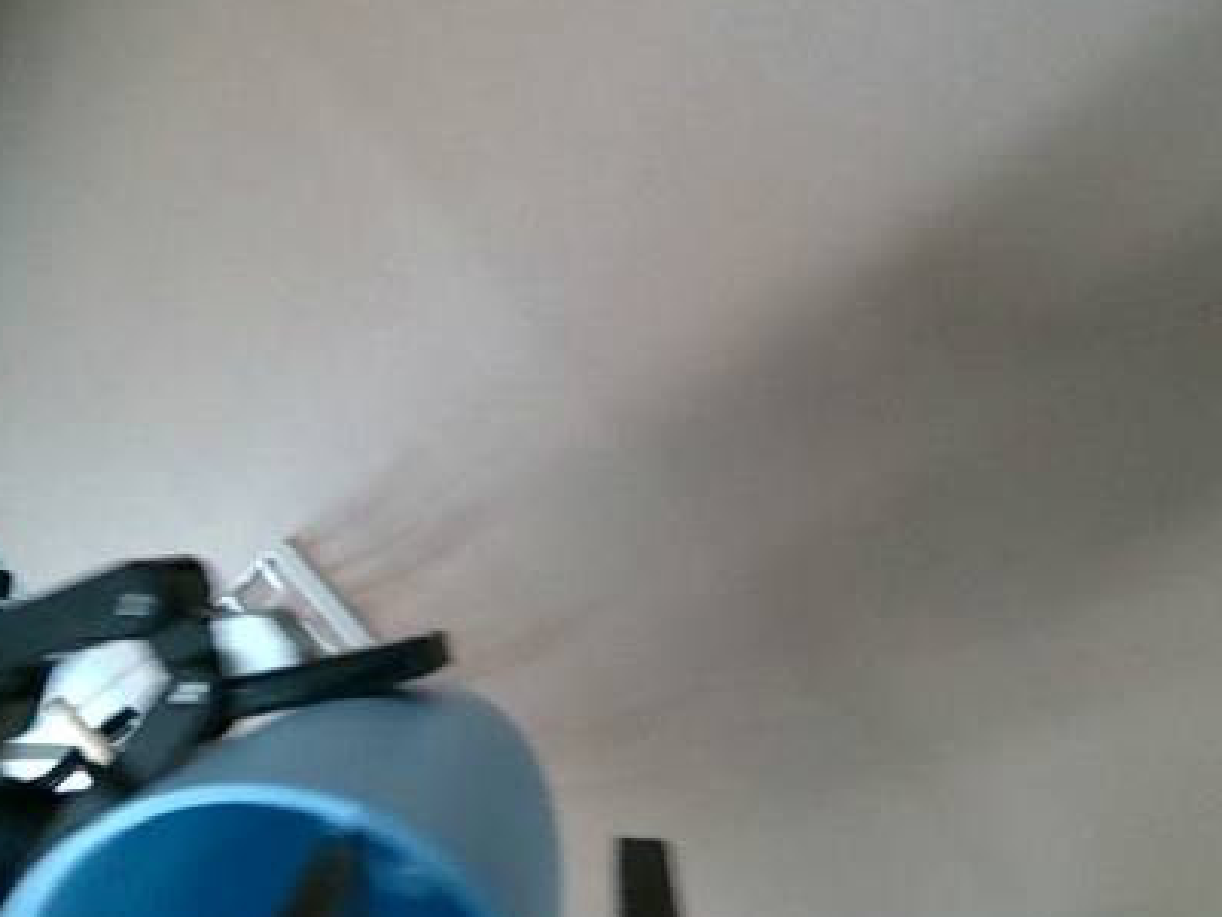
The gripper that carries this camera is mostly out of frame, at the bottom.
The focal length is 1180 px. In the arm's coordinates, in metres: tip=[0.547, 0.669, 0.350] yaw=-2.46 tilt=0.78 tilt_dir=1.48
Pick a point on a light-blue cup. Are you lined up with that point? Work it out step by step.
Light-blue cup: pixel (425, 775)
Spot straight below the gripper: (1115, 137)
Gap right in the image ~ -0.028 m
Gap up in the image ~ -0.009 m
Image right, in the arm's axes = (cos(yaw), sin(yaw)) = (cos(-2.46), sin(-2.46)) = (-0.777, -0.630)
Image up, in the arm's axes = (-sin(yaw), cos(yaw)) = (0.630, -0.777)
Move = gap right * image right + gap up * image up = -0.028 * (-0.777, -0.630) + (-0.009) * (0.630, -0.777) = (0.016, 0.025) m
New position = tip + move = (0.547, 0.669) + (0.016, 0.025) = (0.563, 0.694) m
Distance to move = sqrt(0.016**2 + 0.025**2) = 0.030 m
Lined up (within 0.02 m)? 0.030 >= 0.02, so no
